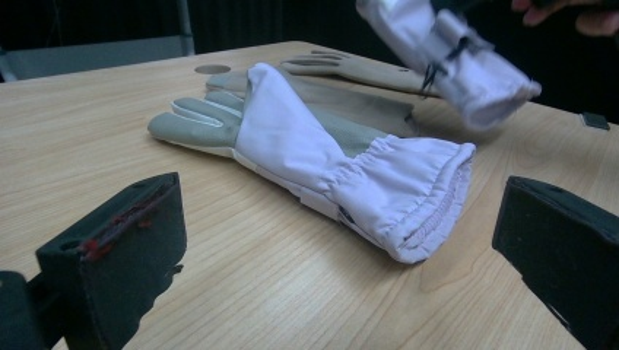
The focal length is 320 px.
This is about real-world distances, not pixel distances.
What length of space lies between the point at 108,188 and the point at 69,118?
0.448ft

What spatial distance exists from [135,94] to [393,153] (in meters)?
0.302

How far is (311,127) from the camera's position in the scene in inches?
8.65

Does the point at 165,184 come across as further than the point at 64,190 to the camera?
No

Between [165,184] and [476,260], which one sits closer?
[165,184]

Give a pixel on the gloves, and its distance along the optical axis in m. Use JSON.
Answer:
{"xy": [321, 146], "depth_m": 0.206}

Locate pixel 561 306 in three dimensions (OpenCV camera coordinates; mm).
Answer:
(55, 29, 69)

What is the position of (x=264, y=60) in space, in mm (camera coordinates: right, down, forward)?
(-68, -181, 499)

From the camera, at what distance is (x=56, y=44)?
0.795 metres

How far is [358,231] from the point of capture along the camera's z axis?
0.174 m

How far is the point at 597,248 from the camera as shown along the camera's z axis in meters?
0.061

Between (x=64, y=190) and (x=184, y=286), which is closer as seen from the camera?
(x=184, y=286)

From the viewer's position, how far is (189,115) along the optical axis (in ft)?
0.866

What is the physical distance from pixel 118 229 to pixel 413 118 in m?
0.319

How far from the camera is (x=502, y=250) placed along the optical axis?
85mm

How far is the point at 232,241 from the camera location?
0.175m

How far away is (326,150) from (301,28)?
2.545 ft

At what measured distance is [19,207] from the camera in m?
0.187
